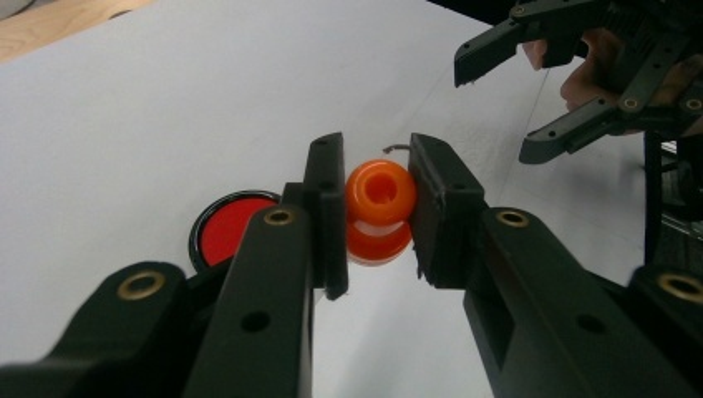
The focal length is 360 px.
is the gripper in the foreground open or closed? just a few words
closed around an object
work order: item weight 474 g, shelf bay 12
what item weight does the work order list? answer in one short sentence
the work order lists an item weight of 474 g.
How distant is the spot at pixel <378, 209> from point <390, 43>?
roughly 329 millimetres
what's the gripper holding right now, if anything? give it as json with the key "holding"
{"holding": "a shiny orange rounded object with a hollow in its top"}
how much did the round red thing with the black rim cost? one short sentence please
i can't tell what it cost from a photo.
